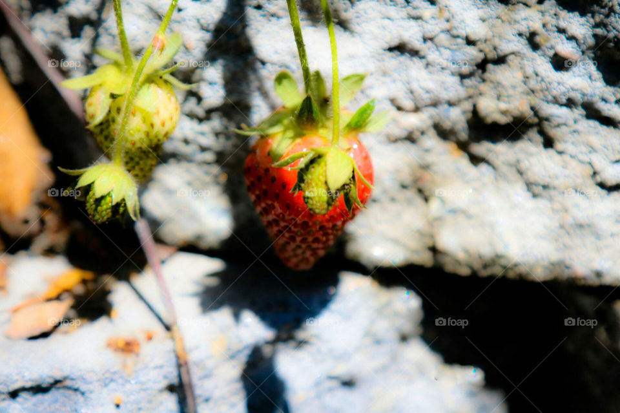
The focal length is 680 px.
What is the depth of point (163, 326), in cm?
14.3
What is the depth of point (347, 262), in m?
0.152
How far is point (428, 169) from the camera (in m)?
0.142
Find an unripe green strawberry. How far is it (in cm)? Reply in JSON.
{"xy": [143, 108], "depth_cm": 11.9}
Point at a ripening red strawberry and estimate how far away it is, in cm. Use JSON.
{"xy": [309, 170], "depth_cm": 11.3}
